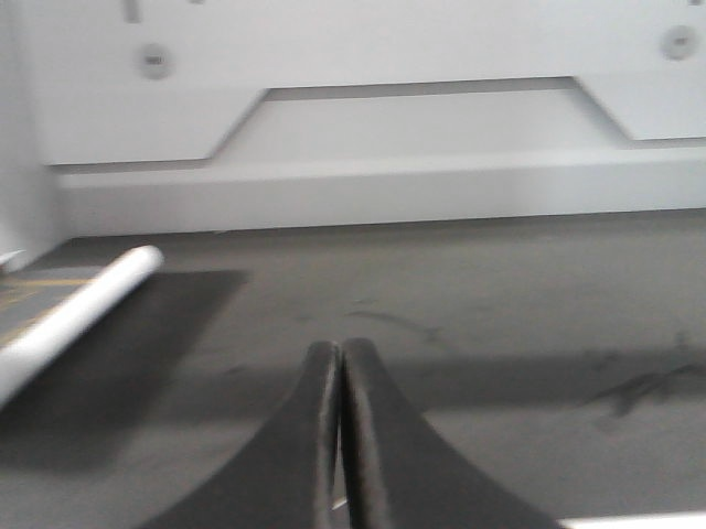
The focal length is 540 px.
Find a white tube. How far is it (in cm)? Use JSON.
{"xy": [33, 352], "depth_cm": 43.2}
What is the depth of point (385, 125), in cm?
91.7
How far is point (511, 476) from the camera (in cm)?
31.9
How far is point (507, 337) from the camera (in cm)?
50.9
